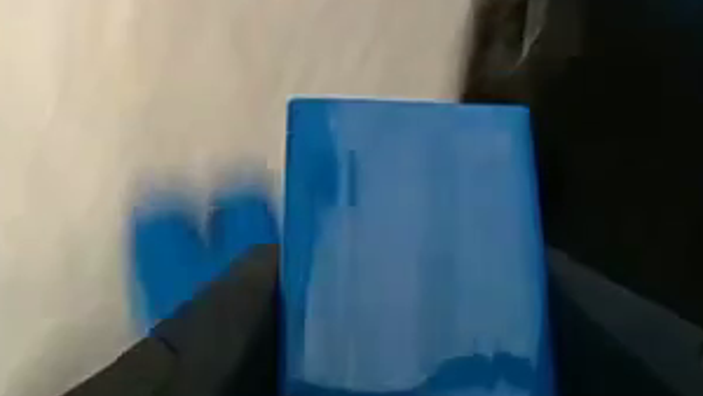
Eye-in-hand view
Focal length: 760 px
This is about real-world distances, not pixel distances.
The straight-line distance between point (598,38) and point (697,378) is 38.3 centimeters.
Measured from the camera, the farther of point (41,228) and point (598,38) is point (598,38).
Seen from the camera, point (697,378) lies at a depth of 6.8 centimeters.
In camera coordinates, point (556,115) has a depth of 39.9 centimeters.
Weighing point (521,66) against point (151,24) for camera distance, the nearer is point (151,24).
